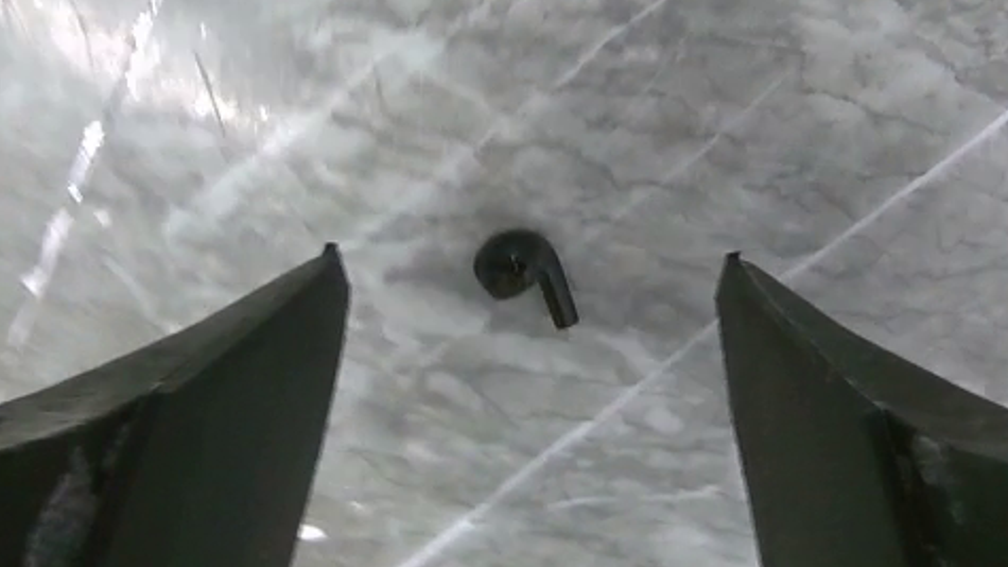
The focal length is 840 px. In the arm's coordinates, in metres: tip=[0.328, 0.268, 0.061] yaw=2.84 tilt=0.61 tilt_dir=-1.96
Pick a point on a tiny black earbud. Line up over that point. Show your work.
Tiny black earbud: pixel (516, 260)
Going straight down, the gripper lands at: (526, 198)
Error right in the image ~ -0.003 m
Error up in the image ~ -0.015 m
Image right, in the arm's axes = (cos(yaw), sin(yaw)) = (cos(2.84), sin(2.84)) = (-0.955, 0.297)
Image up, in the arm's axes = (-sin(yaw), cos(yaw)) = (-0.297, -0.955)
Move = error right * image right + error up * image up = -0.003 * (-0.955, 0.297) + (-0.015) * (-0.297, -0.955) = (0.007, 0.013) m
Goal = tip + move = (0.328, 0.268) + (0.007, 0.013) = (0.335, 0.281) m
Length of the move = sqrt(0.007**2 + 0.013**2) = 0.015 m
Lined up already (within 0.02 m)? 0.015 < 0.02, so yes
